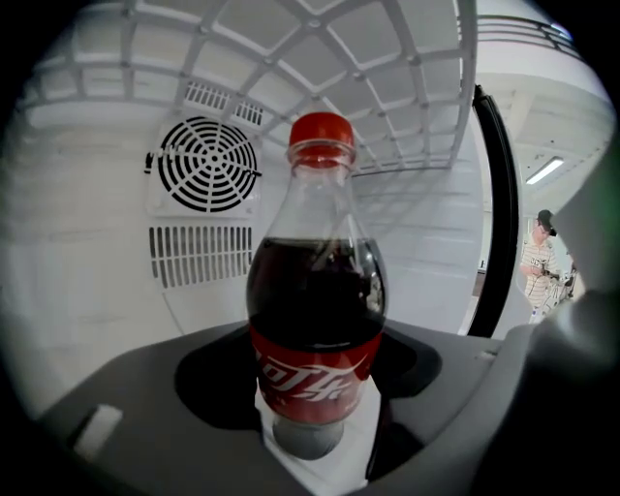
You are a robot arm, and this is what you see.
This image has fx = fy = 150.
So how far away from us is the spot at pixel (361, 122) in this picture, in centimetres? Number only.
17.9
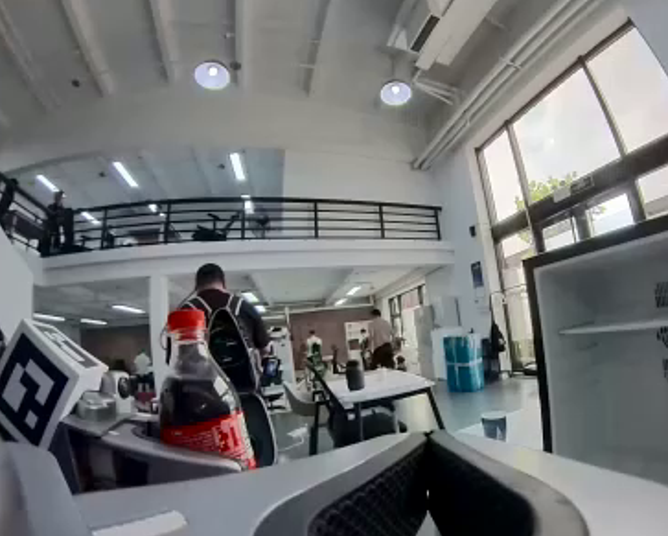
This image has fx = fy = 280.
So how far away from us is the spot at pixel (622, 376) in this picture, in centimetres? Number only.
33.2
